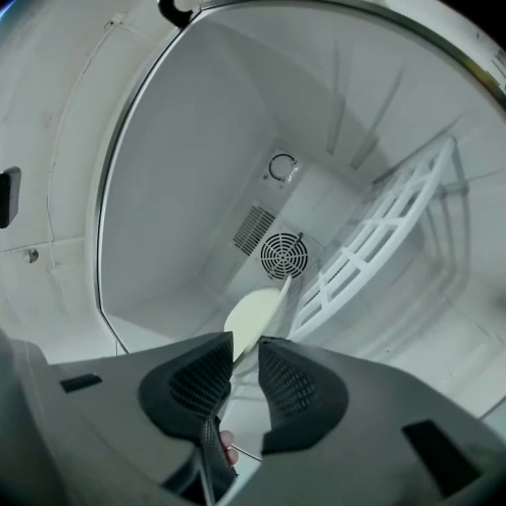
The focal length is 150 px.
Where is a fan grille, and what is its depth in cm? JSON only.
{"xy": [284, 255], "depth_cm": 25.2}
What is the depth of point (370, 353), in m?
0.225
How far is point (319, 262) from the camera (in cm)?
20.1
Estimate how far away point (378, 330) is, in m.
0.213
